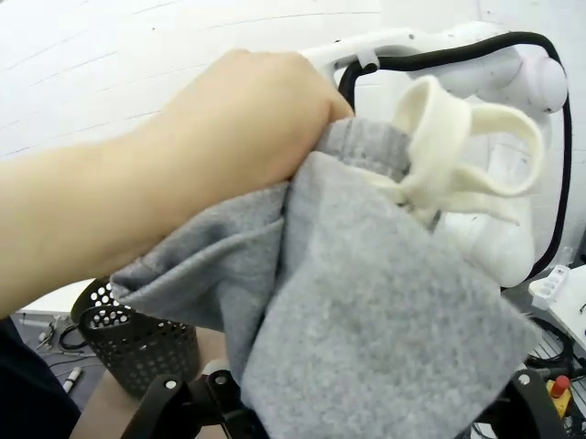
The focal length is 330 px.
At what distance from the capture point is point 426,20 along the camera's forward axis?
1.365 m

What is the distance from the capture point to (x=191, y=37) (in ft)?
4.497

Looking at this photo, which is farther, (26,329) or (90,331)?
(26,329)

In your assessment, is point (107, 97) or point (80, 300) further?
point (107, 97)

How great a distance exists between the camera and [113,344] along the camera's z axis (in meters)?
0.457

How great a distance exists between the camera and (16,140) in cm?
149.7

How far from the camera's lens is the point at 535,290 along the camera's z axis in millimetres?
762

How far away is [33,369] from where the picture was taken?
45.8 centimetres

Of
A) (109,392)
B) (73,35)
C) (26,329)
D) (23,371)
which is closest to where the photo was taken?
(23,371)

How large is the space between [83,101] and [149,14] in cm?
58.0

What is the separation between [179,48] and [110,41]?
399mm

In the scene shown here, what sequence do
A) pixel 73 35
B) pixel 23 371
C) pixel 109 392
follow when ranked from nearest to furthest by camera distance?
pixel 23 371, pixel 109 392, pixel 73 35

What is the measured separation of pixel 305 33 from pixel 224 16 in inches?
15.55

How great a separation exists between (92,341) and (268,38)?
56.93 inches

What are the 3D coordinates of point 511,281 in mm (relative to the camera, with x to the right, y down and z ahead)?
(389, 102, 489)

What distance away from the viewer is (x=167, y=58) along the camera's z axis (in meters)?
1.399

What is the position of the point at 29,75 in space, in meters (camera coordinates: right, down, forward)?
(-1.519, -0.862, 1.351)

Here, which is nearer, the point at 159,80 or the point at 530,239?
the point at 530,239

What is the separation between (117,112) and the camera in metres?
1.480

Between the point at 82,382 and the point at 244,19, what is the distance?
88.24 inches

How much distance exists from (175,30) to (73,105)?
27.31 inches

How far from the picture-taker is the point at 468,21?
135.9cm

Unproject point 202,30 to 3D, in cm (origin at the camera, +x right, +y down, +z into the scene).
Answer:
(-42.0, -92.1, 136.1)
